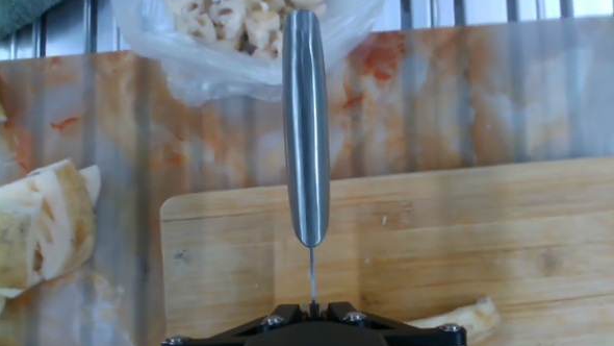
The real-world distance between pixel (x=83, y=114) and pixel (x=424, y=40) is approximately 264 millimetres.
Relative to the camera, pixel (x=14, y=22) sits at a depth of 355 millimetres.
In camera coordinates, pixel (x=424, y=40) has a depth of 358 millimetres.
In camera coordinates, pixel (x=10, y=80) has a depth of 369 millimetres.
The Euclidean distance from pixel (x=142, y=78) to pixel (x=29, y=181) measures 109 millimetres.
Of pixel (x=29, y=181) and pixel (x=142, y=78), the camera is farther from pixel (x=142, y=78).
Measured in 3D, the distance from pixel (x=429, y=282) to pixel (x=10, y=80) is 348 millimetres.
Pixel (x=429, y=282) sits 323 millimetres from the camera.
